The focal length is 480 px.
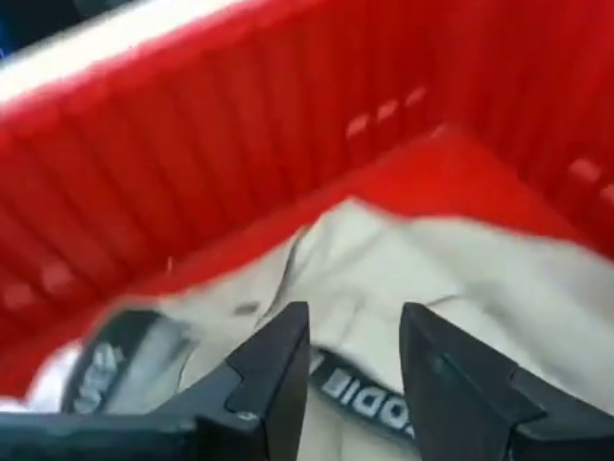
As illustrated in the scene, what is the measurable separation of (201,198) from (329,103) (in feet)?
0.413

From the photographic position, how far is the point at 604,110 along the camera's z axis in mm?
333

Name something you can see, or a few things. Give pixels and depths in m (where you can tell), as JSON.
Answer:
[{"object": "soft khaki-grey garment", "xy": [486, 300]}, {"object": "red slotted plastic bin", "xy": [92, 185], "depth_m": 0.315}]

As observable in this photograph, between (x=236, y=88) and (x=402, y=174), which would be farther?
(x=402, y=174)

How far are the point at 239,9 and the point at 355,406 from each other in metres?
0.254

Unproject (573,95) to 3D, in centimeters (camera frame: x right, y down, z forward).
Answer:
(19.4, -9.8, 34.9)

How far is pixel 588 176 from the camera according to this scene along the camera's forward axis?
1.202ft

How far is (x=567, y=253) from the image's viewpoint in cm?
34.7

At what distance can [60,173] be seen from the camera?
0.974 ft

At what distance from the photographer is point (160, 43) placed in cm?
27.7

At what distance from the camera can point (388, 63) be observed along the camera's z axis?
1.247 feet

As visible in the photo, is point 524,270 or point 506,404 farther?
point 524,270

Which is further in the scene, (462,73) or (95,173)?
(462,73)

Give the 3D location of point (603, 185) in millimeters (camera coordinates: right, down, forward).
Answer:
(222, -34, 357)

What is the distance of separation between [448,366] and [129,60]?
0.261 meters

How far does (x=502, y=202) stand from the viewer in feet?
1.390

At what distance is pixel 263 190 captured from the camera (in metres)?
0.408

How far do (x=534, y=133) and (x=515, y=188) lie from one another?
5.4cm
